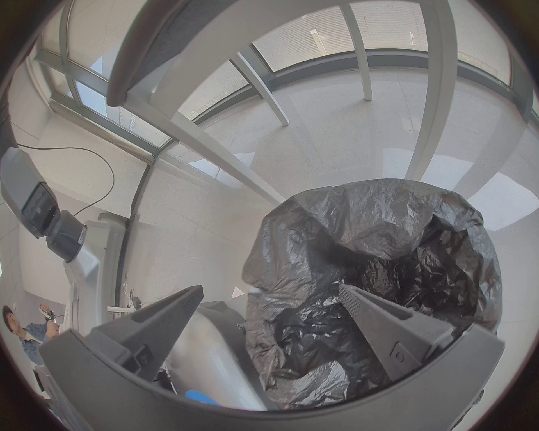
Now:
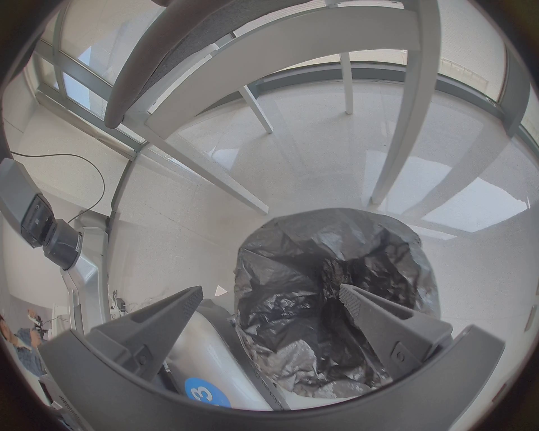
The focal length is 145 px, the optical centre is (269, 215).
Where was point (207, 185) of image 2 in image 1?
[222, 183]
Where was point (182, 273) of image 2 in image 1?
[197, 272]
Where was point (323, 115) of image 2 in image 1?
[341, 103]
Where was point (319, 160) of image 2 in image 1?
[340, 149]
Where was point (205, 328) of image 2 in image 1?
[212, 334]
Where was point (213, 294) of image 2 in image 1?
[229, 297]
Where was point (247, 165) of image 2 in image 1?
[263, 160]
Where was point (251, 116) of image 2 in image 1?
[266, 111]
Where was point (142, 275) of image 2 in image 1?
[158, 275]
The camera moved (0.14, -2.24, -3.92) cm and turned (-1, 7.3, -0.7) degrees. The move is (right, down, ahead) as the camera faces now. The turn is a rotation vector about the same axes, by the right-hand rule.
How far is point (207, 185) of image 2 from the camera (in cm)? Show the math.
In image 1: (222, 183)
Lens distortion: small
Without the rotation = (222, 183) rotated by (1, -7.3, 0.7) degrees = (201, 178)
Parallax in y = 178 - 185 = -7 px, too small to triangulate
Depth by eye: about 66.5 cm
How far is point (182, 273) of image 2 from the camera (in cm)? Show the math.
In image 1: (197, 272)
Lens distortion: too large to triangulate
Depth by eye: about 57.0 cm
